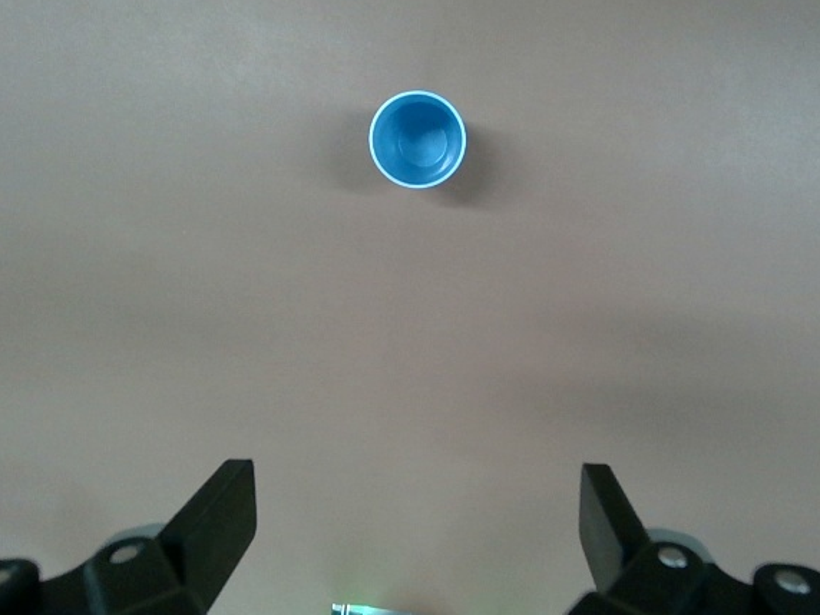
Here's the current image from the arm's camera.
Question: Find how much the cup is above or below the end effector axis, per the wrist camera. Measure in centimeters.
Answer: The cup is 16 cm up.

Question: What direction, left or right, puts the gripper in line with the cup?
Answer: Looks like left.

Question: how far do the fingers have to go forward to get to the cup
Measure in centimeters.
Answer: About 40 cm.

